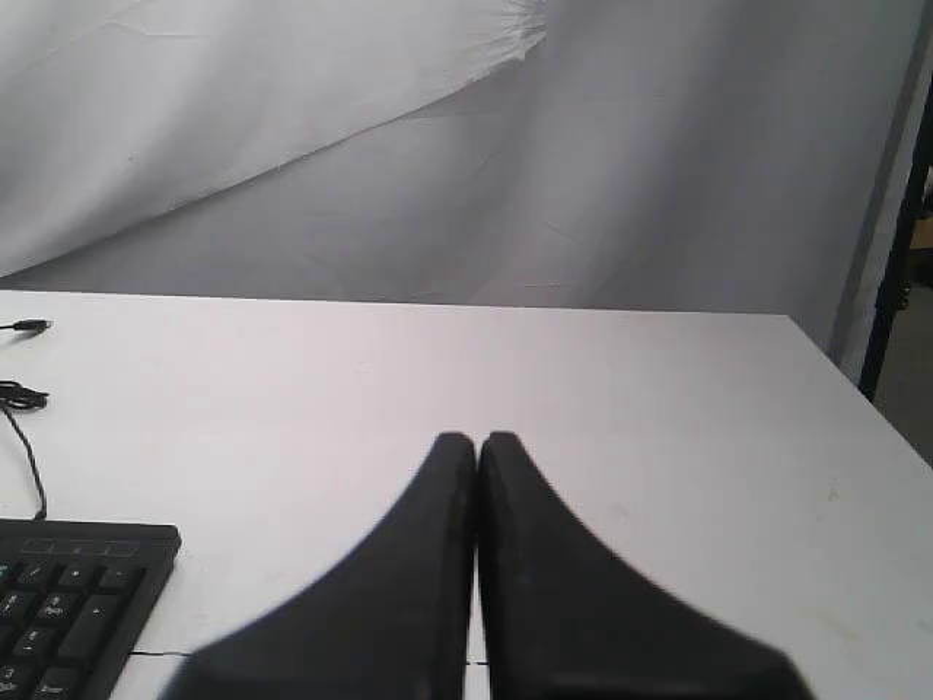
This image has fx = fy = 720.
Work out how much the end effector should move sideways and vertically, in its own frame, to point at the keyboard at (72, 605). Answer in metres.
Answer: It's 0.175 m left and 0.159 m down in the gripper's frame.
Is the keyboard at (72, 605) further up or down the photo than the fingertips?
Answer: The keyboard at (72, 605) is further down in the photo.
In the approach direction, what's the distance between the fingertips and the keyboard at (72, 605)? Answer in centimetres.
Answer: 16.0 cm.
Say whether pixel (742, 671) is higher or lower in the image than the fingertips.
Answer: In the image, pixel (742, 671) appears lower than the fingertips.
